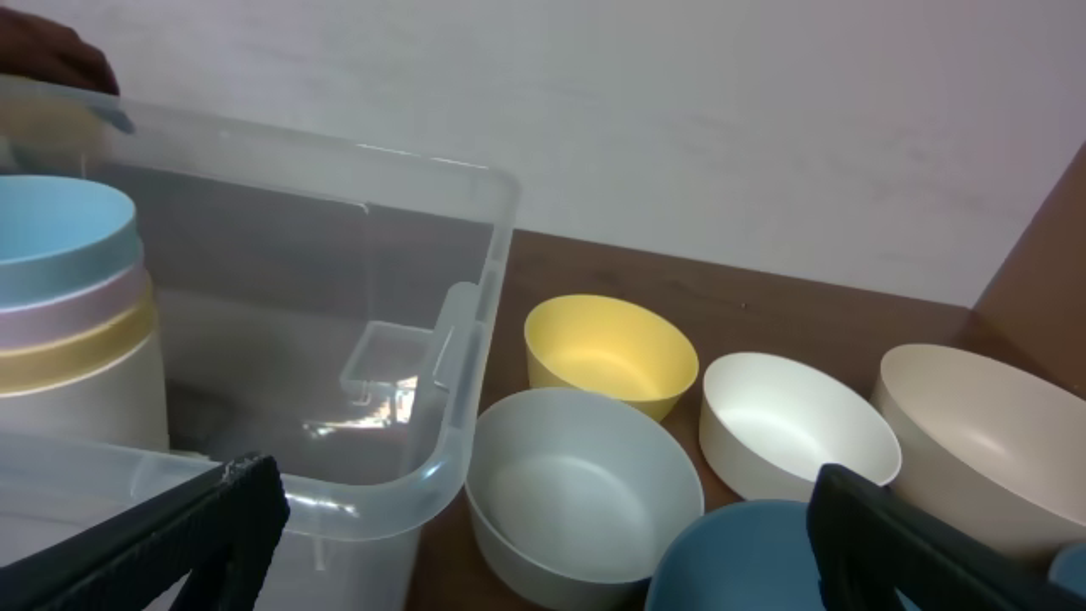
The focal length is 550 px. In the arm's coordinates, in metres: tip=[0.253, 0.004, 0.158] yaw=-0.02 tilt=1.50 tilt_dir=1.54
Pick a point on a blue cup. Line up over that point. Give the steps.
Blue cup: pixel (70, 214)
Going straight down, the gripper lands: below the picture
Gap right in the picture ≈ -0.189 m
Gap up in the picture ≈ 0.144 m
Picture right, in the arm's axes = (cos(yaw), sin(yaw)) = (cos(-0.02), sin(-0.02)) = (1.000, -0.020)
Picture up, in the arm's axes = (-sin(yaw), cos(yaw)) = (0.020, 1.000)
Move = gap right · picture right + gap up · picture up = -0.189 · (1.000, -0.020) + 0.144 · (0.020, 1.000) = (-0.186, 0.148) m
New position = tip + move = (0.253, 0.004) + (-0.186, 0.148) = (0.067, 0.152) m
Length of the move = √((-0.186)² + 0.148²) = 0.238 m
Lined up to begin with (within 0.02 m)? 0.238 ≥ 0.02, so no
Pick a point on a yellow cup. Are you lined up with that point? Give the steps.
Yellow cup: pixel (608, 350)
Going straight down, the gripper lands: below the picture
Gap right in the picture ≈ 0.072 m
Gap up in the picture ≈ 0.287 m
Picture right, in the arm's axes = (cos(yaw), sin(yaw)) = (cos(-0.02), sin(-0.02)) = (1.000, -0.020)
Picture up, in the arm's axes = (-sin(yaw), cos(yaw)) = (0.020, 1.000)
Move = gap right · picture right + gap up · picture up = 0.072 · (1.000, -0.020) + 0.287 · (0.020, 1.000) = (0.078, 0.286) m
New position = tip + move = (0.253, 0.004) + (0.078, 0.286) = (0.331, 0.290) m
Length of the move = √(0.078² + 0.286²) = 0.296 m
Lined up (within 0.02 m)? 0.296 ≥ 0.02, so no
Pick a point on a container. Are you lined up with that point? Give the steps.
Container: pixel (326, 240)
Going straight down, the gripper lands: below the picture
Gap right in the picture ≈ -0.131 m
Gap up in the picture ≈ 0.271 m
Picture right, in the arm's axes = (cos(yaw), sin(yaw)) = (cos(-0.02), sin(-0.02)) = (1.000, -0.020)
Picture up, in the arm's axes = (-sin(yaw), cos(yaw)) = (0.020, 1.000)
Move = gap right · picture right + gap up · picture up = -0.131 · (1.000, -0.020) + 0.271 · (0.020, 1.000) = (-0.126, 0.274) m
New position = tip + move = (0.253, 0.004) + (-0.126, 0.274) = (0.127, 0.278) m
Length of the move = √((-0.126)² + 0.274²) = 0.302 m
Lined up (within 0.02 m)? 0.302 ≥ 0.02, so no
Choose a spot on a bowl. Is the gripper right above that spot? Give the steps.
Bowl: pixel (586, 498)
Going straight down, the gripper lands: below the picture
Gap right in the picture ≈ 0.047 m
Gap up in the picture ≈ 0.148 m
Picture right, in the arm's axes = (cos(yaw), sin(yaw)) = (cos(-0.02), sin(-0.02)) = (1.000, -0.020)
Picture up, in the arm's axes = (-sin(yaw), cos(yaw)) = (0.020, 1.000)
Move = gap right · picture right + gap up · picture up = 0.047 · (1.000, -0.020) + 0.148 · (0.020, 1.000) = (0.050, 0.147) m
New position = tip + move = (0.253, 0.004) + (0.050, 0.147) = (0.303, 0.151) m
Length of the move = √(0.050² + 0.147²) = 0.155 m
Lined up (within 0.02 m)? 0.155 ≥ 0.02, so no
